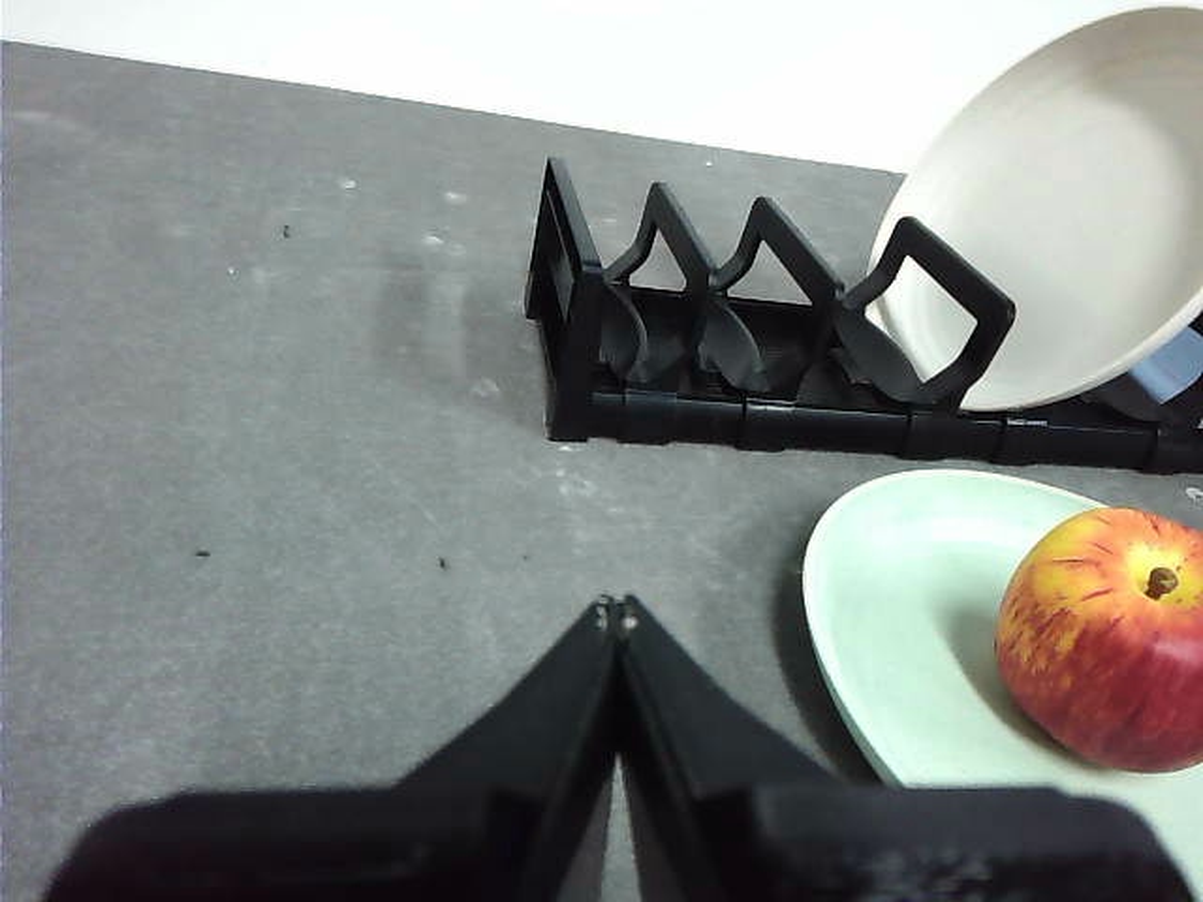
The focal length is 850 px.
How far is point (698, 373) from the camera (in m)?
0.390
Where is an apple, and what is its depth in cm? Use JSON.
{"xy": [1100, 619], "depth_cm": 23.4}
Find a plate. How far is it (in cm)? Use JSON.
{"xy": [1062, 183], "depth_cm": 42.0}
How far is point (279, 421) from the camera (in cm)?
32.0
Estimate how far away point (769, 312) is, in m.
0.456
